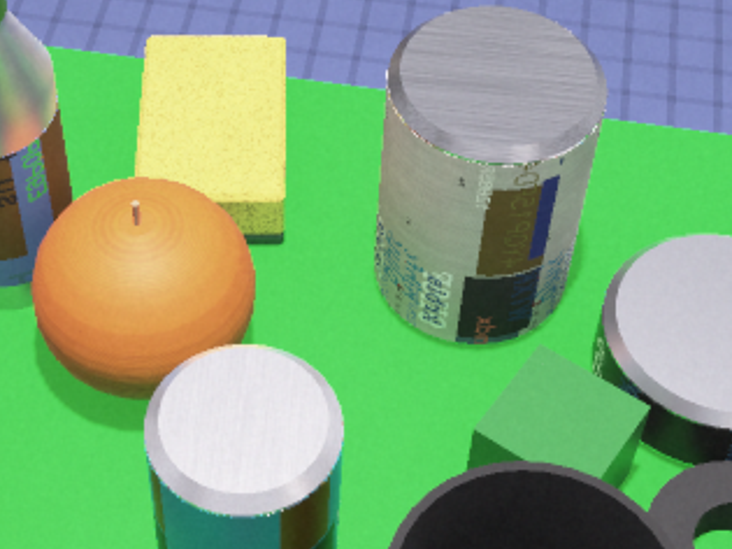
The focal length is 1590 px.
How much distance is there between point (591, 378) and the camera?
54.5 centimetres

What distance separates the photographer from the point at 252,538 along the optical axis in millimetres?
418

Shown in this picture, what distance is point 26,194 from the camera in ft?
1.827

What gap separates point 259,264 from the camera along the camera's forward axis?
62.2 cm

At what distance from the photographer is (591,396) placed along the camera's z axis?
0.540 metres

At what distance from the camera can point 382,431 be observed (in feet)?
1.897

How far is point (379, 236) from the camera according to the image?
59.1 centimetres

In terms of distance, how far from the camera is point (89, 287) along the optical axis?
53.0cm
